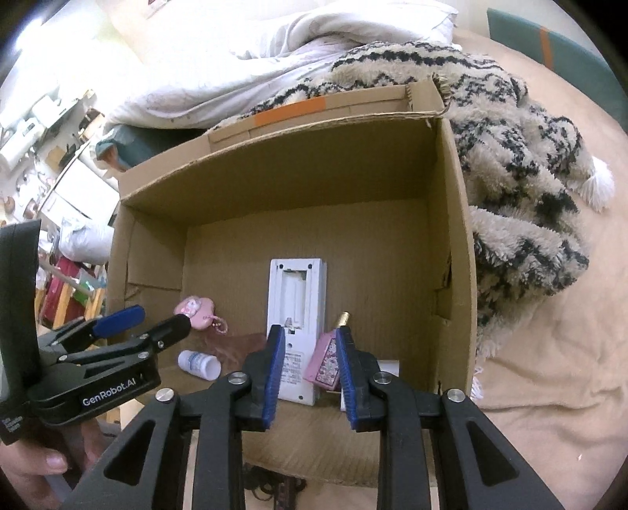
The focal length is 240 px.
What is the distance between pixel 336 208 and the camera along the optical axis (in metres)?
0.207

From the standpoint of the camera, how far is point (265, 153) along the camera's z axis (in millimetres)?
134

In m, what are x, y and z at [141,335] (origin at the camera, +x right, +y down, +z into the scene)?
(-0.109, 0.040, 0.123)

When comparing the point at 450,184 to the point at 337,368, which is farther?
the point at 337,368

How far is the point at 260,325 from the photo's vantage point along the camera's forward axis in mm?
217

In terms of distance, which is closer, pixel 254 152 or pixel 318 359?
pixel 254 152

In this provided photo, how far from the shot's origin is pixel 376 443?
0.385 ft

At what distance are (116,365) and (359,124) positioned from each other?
0.177m

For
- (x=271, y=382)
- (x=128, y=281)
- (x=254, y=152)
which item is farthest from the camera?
(x=128, y=281)

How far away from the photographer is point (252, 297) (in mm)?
225

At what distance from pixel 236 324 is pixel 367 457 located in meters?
0.170

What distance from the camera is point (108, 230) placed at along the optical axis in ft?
4.539

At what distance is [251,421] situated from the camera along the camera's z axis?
0.061 metres

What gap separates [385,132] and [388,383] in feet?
0.385

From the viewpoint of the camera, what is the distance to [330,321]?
195 mm

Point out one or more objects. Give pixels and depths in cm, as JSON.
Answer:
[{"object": "white remote", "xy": [296, 314], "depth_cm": 18.9}, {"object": "pink perfume bottle", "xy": [325, 358], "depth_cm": 16.7}, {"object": "cardboard box", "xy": [451, 235], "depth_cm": 10.1}]

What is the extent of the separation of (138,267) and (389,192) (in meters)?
0.252

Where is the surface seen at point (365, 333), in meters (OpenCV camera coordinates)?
(0.042, 0.048, 0.183)
